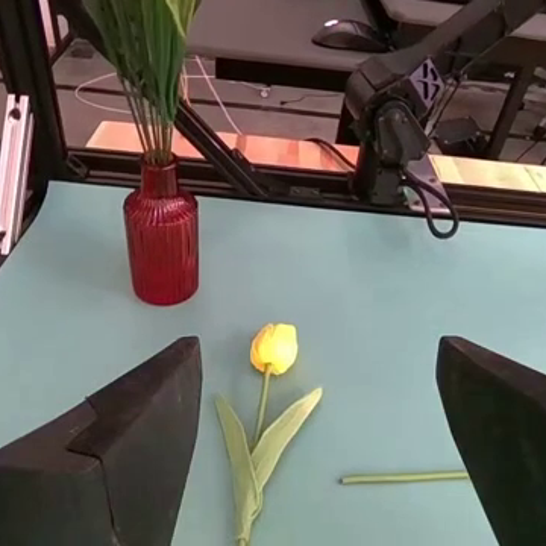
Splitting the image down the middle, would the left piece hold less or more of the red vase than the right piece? more
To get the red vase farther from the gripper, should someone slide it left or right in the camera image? left
